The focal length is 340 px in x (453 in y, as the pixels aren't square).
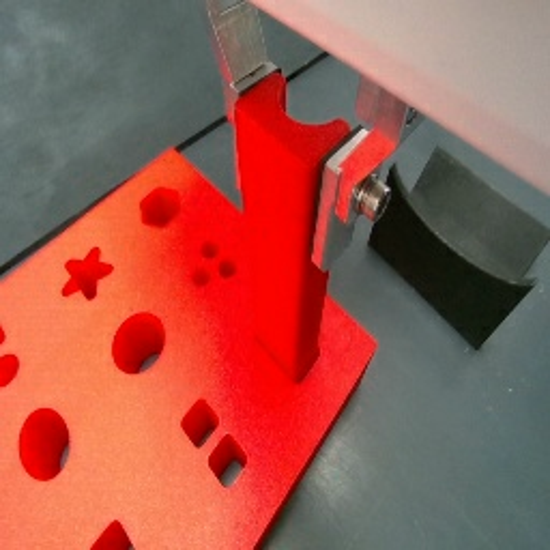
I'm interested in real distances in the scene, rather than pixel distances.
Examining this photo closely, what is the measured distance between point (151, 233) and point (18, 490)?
0.498 feet

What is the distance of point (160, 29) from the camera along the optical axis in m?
0.365

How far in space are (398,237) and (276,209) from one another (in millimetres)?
197

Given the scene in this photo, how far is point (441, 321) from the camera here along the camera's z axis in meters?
0.296

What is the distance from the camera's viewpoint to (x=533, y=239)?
0.988 feet

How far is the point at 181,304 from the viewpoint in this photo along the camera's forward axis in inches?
9.59

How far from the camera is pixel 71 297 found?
24.6 centimetres

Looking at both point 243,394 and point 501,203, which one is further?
point 501,203

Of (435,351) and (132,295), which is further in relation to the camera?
(435,351)

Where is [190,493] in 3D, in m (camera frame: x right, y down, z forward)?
(-0.044, 0.092, 0.189)

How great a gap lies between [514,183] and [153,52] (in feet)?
1.362

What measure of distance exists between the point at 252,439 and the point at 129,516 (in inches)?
2.91

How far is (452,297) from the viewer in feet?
0.918

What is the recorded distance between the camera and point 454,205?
33.6cm

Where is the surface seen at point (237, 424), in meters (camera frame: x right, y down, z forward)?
(-0.019, 0.068, 0.206)

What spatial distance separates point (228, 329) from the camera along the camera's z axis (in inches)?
9.24

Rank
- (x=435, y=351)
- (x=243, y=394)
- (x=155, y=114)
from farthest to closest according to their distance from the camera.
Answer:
(x=155, y=114) > (x=435, y=351) > (x=243, y=394)

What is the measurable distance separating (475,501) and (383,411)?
74 millimetres

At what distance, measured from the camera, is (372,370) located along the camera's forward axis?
0.903ft

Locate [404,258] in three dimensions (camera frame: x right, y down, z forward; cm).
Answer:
(12.3, -1.3, 30.3)

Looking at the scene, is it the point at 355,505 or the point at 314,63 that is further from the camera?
the point at 314,63

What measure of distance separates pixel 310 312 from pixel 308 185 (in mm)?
71

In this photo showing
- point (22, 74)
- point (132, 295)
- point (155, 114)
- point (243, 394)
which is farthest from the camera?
point (155, 114)
